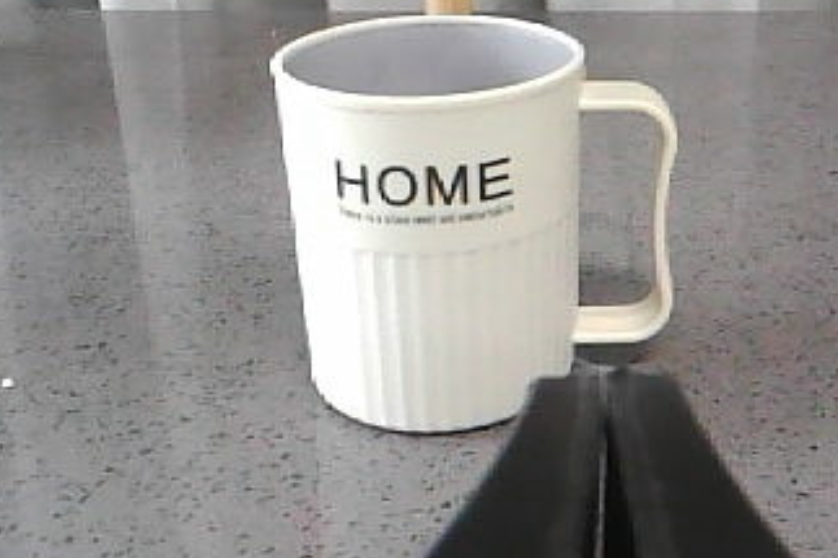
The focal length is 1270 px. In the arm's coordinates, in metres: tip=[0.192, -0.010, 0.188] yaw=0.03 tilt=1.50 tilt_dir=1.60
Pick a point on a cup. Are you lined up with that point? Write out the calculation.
Cup: at (444, 219)
Where the gripper would land if lowered straight down: below the image
Error right in the image ≈ -0.042 m
Error up in the image ≈ 0.190 m
Image right, in the arm's axes = (cos(yaw), sin(yaw)) = (cos(0.03), sin(0.03)) = (1.000, 0.030)
Image up, in the arm's axes = (-sin(yaw), cos(yaw)) = (-0.030, 1.000)
Move = error right × image right + error up × image up = -0.042 × (1.000, 0.030) + 0.190 × (-0.030, 1.000) = (-0.048, 0.189) m
Goal = tip + move = (0.192, -0.010) + (-0.048, 0.189) = (0.144, 0.179) m
Length of the move = √((-0.048)² + 0.189²) = 0.195 m
Lined up (within 0.02 m)? 0.195 ≥ 0.02, so no
